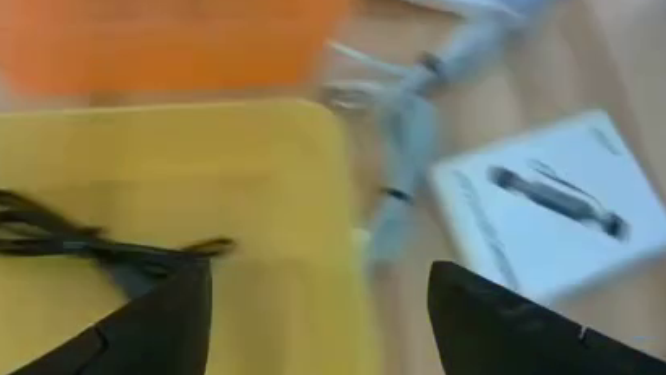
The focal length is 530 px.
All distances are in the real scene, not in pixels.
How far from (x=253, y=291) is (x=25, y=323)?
10.7cm

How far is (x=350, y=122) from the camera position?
0.984ft

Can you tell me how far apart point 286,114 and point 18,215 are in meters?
0.137

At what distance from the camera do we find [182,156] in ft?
0.828

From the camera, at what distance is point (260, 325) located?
25.2 centimetres

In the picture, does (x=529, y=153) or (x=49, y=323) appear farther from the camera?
(x=529, y=153)

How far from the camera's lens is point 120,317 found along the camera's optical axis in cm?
7.5

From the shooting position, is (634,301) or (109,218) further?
(634,301)

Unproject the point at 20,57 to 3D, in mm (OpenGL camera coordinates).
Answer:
(-154, 64, -242)

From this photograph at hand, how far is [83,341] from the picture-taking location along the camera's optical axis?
0.067 metres

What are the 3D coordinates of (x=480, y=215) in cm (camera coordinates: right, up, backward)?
(7.6, -1.5, -28.4)

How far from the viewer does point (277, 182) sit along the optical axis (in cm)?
27.6

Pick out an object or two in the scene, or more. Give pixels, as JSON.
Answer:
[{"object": "black cable", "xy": [76, 239]}]

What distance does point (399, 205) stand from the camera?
0.908 feet

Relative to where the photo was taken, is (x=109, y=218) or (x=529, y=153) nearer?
(x=109, y=218)

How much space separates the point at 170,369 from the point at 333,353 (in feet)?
0.619

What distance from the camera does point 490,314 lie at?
3.31 inches

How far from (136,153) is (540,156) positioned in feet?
0.708
